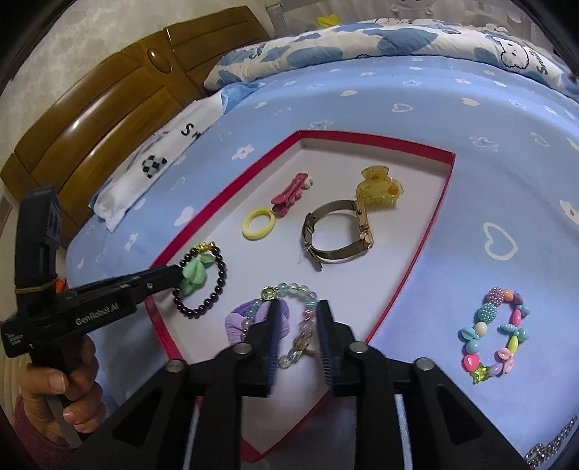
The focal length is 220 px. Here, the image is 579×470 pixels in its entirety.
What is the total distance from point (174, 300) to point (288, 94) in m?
0.548

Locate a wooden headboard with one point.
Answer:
[94, 123]

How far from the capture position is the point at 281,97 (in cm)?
48.6

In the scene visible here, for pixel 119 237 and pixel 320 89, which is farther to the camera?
pixel 320 89

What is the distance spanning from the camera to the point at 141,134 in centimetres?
70.5

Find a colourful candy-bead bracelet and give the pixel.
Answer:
[494,331]

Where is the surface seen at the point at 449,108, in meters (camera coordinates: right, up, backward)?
(0.250, 0.223, -0.237)

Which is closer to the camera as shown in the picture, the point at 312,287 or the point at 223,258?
the point at 312,287

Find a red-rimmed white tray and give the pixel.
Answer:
[431, 221]

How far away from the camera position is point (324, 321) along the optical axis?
0.333ft

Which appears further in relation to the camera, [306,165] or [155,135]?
[155,135]

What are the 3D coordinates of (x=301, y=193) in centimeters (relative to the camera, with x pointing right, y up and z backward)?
(0.8, 5.6, -22.9)

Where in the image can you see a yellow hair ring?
[258, 223]

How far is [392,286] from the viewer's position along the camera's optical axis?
141 mm

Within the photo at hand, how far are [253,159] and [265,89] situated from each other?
1.601 ft

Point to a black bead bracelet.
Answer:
(221, 275)

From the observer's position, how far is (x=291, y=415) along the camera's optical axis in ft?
0.364

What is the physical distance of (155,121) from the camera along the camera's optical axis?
28.92 inches

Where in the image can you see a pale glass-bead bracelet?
(297, 289)

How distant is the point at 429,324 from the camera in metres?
0.116

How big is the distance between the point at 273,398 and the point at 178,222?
0.886 feet

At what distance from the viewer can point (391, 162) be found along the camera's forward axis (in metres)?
0.214

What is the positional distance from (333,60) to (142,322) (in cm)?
92.2
